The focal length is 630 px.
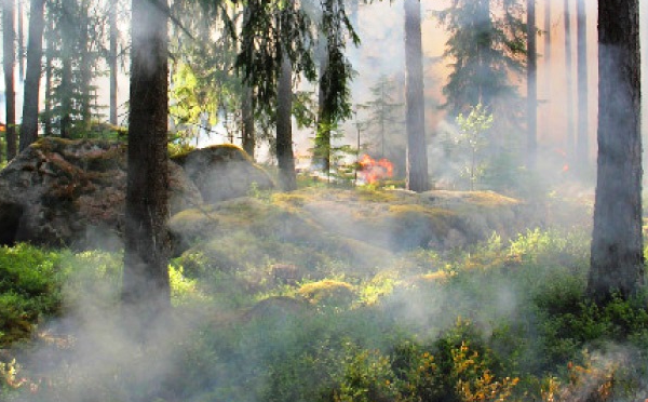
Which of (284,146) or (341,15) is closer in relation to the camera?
(341,15)

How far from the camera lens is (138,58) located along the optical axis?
7.71 metres

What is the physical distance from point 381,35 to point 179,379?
114 feet

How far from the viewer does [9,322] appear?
26.4 ft

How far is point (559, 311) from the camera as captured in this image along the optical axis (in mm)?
7899

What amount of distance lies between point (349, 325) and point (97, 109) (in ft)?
64.3

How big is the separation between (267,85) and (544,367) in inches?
186

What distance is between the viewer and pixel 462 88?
2650cm

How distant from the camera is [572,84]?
38.5 meters

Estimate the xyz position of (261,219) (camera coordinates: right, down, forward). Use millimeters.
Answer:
(-1211, 374, 12204)

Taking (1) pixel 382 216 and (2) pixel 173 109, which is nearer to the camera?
(2) pixel 173 109

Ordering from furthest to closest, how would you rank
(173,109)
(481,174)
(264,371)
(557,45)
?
(557,45)
(481,174)
(173,109)
(264,371)

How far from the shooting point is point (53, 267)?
10227 mm

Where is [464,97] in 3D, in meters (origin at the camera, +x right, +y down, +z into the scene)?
(5.93, -4.32, 26.59)

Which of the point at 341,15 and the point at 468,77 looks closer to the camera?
the point at 341,15

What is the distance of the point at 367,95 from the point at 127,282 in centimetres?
3577

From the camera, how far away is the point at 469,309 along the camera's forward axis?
7712 mm

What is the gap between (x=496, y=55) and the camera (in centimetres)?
2612

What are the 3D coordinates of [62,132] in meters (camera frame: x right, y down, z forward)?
(-8.87, -2.31, 21.31)

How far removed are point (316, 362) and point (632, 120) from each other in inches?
193

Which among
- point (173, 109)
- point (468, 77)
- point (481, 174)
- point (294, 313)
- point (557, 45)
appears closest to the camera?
point (294, 313)

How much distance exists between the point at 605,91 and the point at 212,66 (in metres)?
5.79

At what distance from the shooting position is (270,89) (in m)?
8.10
